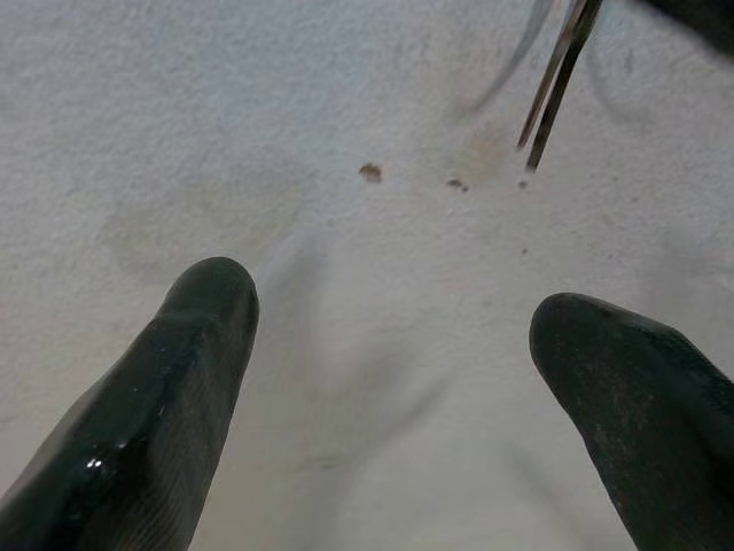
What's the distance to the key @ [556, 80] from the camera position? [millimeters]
159 millimeters.

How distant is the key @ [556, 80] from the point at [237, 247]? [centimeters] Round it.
13 centimeters.

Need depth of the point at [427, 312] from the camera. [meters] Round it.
0.22 meters.

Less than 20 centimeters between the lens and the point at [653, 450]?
Yes.

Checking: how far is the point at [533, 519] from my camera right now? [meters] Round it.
0.36 meters.

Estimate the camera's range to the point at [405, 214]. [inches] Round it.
7 inches.

